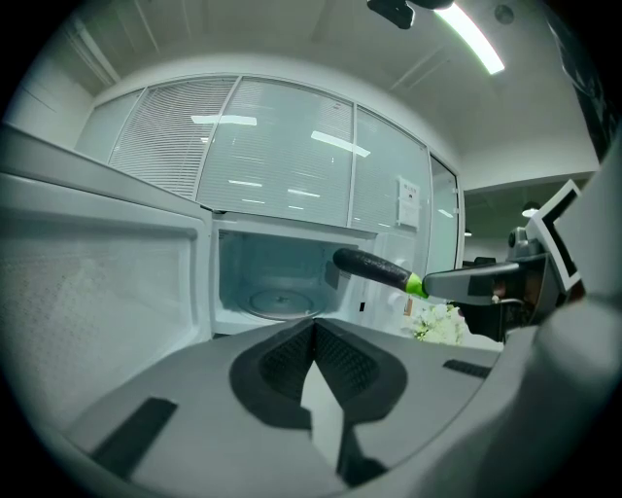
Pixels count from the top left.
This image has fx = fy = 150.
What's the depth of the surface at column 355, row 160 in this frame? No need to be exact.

1.07 meters

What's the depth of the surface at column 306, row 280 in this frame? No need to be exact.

0.55 meters

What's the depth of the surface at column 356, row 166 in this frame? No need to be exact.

1.07 meters

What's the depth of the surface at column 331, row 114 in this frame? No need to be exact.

0.99 meters

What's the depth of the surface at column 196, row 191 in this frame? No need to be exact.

0.77 meters

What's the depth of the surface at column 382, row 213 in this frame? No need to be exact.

1.17 meters

